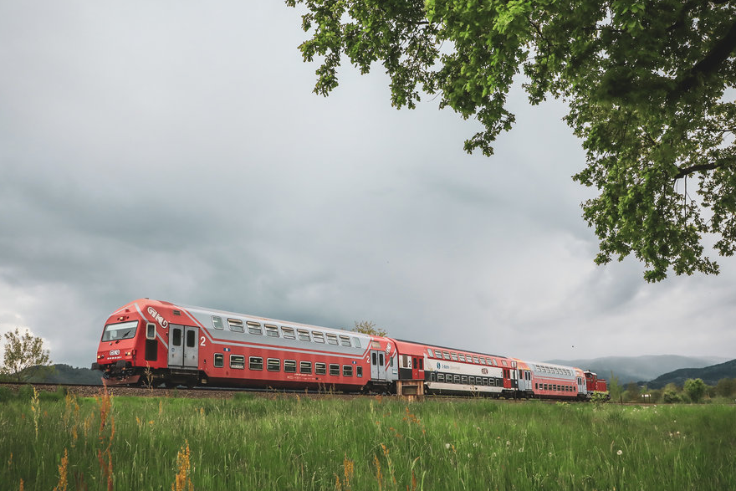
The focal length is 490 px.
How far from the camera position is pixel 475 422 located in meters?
8.53

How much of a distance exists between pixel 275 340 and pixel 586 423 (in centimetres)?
1567

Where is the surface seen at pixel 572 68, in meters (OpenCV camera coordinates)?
(3.41, -2.94, 7.97)

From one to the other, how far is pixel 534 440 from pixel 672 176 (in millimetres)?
8446

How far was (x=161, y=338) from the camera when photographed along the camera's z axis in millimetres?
19911

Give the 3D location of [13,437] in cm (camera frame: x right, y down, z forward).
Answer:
(-369, 202, 536)

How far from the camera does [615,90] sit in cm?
815

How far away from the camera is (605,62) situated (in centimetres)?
823

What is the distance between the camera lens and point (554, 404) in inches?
634

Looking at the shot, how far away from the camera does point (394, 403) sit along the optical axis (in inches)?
479

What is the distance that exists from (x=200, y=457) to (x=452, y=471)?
8.12 ft

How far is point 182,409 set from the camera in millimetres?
9489

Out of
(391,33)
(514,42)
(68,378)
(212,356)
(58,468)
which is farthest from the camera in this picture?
(68,378)

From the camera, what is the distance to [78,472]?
4.45 metres

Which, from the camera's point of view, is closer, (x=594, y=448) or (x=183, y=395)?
(x=594, y=448)

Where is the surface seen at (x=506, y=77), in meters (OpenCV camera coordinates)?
(2.35, -2.82, 8.15)

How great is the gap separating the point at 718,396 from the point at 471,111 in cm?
5039

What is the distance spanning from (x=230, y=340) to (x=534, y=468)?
18514 millimetres

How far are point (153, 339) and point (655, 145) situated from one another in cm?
1853

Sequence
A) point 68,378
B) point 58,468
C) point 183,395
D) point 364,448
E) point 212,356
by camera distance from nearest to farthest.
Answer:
point 58,468 → point 364,448 → point 183,395 → point 212,356 → point 68,378

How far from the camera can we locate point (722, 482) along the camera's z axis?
4741mm

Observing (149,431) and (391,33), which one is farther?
(391,33)

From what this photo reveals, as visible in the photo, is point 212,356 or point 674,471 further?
point 212,356
